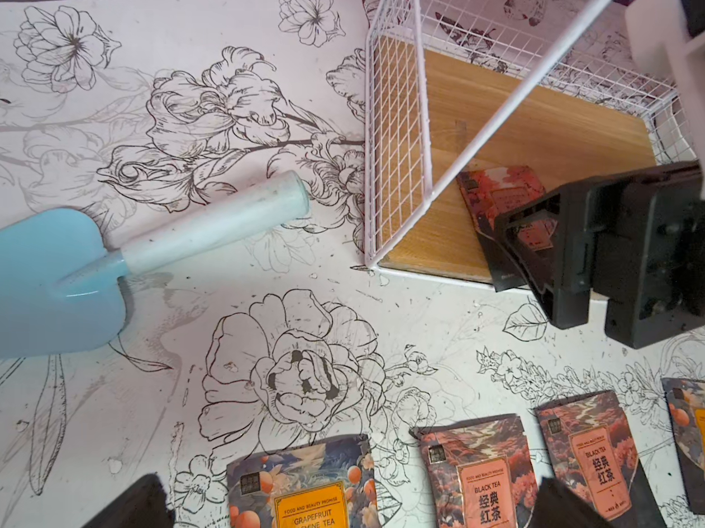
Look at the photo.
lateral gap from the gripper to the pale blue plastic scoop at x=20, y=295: Left: 15.9cm.
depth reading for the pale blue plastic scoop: 18.1cm.
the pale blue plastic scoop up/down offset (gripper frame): Up: 0.2cm.
